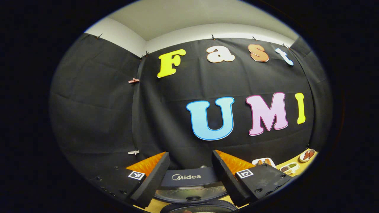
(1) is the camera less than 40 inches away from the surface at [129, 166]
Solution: yes
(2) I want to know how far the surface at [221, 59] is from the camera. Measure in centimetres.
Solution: Depth: 67.6 centimetres.
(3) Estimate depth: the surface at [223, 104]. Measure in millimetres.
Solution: Close to 627 millimetres.
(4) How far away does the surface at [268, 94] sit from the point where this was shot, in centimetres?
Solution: That's 53.0 centimetres.
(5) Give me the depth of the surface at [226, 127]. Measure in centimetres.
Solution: Estimated at 59.4 centimetres.
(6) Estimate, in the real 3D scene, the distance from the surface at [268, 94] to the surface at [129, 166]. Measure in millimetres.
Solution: Roughly 1305 millimetres.
